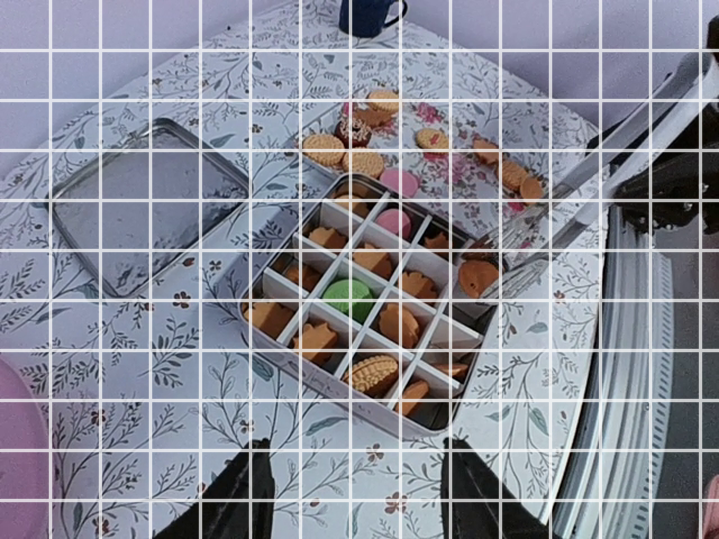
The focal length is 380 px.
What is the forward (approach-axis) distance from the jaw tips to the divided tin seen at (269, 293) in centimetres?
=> 19.8
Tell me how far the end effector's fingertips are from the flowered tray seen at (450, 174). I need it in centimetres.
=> 41.2
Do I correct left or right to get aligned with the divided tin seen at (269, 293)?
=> left
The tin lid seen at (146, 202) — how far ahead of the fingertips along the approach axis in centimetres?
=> 28.5
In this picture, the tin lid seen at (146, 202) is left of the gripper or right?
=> left
